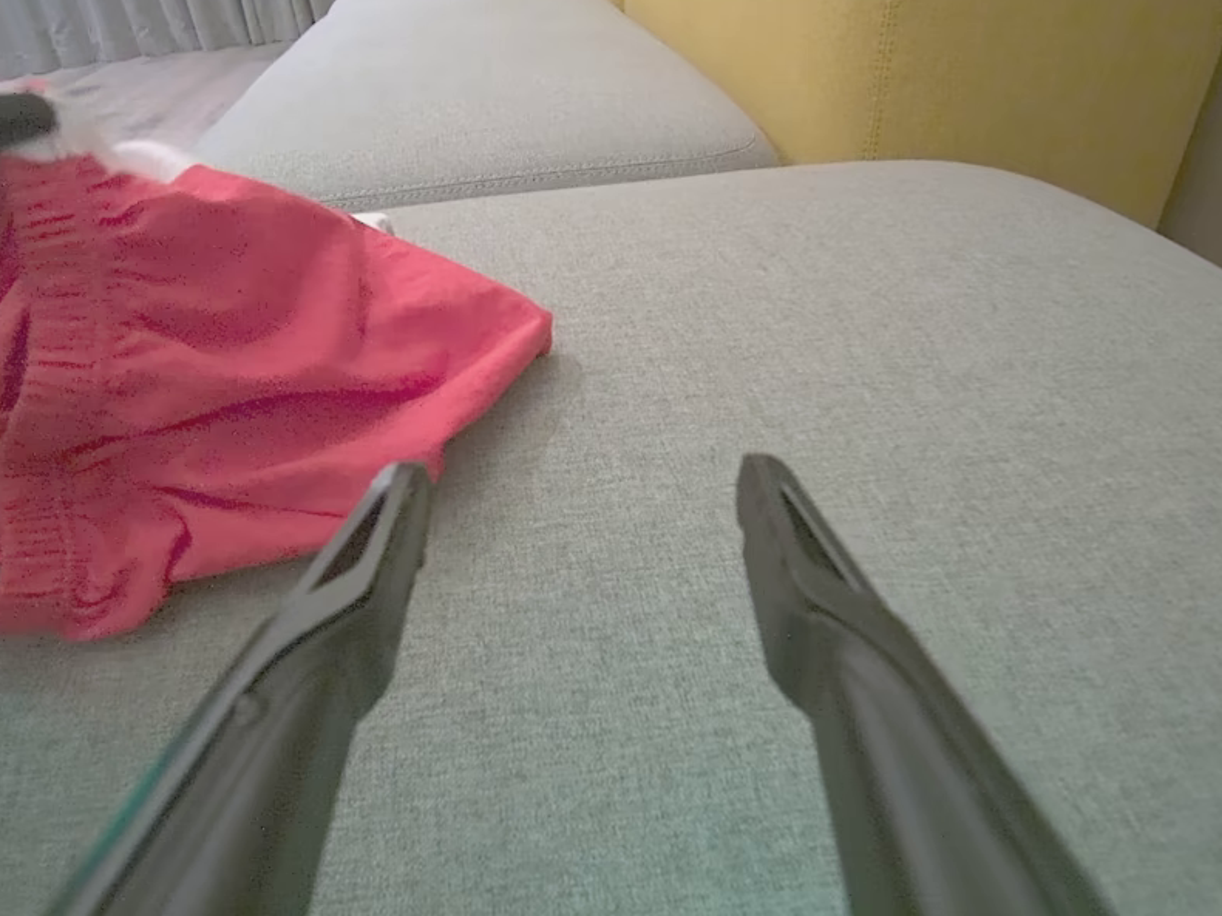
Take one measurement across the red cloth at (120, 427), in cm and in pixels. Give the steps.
Real span ≈ 12.9 cm
Edge pixels: (50, 629), (210, 168)
Apparent span = √((210 − 50)² + (629 − 168)²) = 488 px
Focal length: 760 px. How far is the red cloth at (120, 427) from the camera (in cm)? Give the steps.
Depth = focal length × real span / apparent span = 760 × 12.9 / 488 = 20.1 cm
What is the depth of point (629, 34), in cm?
96.0
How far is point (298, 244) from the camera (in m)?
0.225
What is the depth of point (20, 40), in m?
3.198
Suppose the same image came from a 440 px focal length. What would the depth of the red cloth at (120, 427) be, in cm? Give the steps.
Depth = focal length × real span / apparent span = 440 × 12.9 / 488 = 11.6 cm
